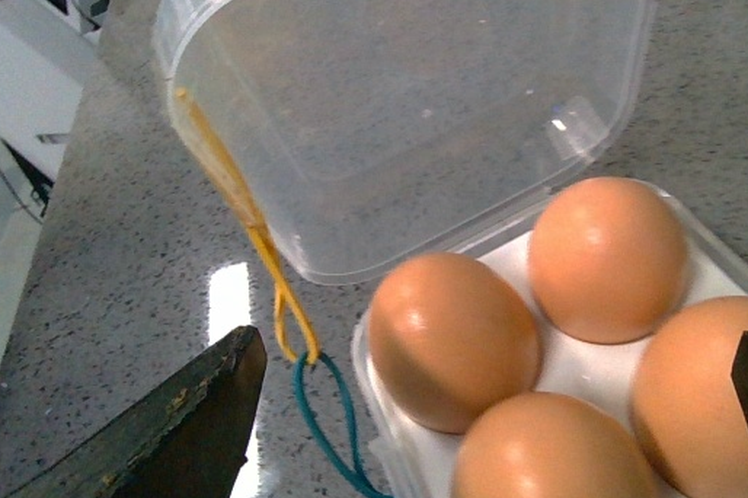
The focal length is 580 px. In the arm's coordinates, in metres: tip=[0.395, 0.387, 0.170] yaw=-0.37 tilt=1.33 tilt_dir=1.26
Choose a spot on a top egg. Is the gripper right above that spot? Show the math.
Top egg: at (609, 245)
Going straight down, the gripper lands at: (507, 411)
Offset right in the picture ≈ 0.028 m
Offset up in the picture ≈ 0.040 m
Picture right, in the arm's axes = (cos(yaw), sin(yaw)) = (cos(-0.37), sin(-0.37)) = (0.932, -0.362)
Picture up, in the arm's axes = (-sin(yaw), cos(yaw)) = (0.362, 0.932)
Move = offset right * picture right + offset up * picture up = 0.028 * (0.932, -0.362) + 0.040 * (0.362, 0.932) = (0.041, 0.027) m
Goal = tip + move = (0.395, 0.387) + (0.041, 0.027) = (0.436, 0.414) m
Length of the move = sqrt(0.041^2 + 0.027^2) = 0.049 m
Lined up (within 0.02 m)? 0.049 >= 0.02, so no
